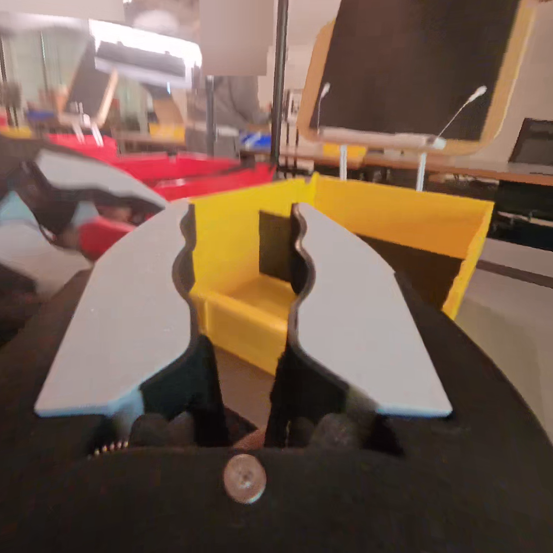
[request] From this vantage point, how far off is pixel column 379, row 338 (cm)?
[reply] 8.0 cm.
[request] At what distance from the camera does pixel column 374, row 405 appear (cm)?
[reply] 6.9 cm.
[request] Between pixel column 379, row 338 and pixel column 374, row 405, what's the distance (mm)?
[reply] 16 mm.
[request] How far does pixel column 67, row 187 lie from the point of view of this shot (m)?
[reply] 0.209 m.
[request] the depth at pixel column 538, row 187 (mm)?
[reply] 1597 mm.
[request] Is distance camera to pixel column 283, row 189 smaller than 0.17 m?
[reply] No.
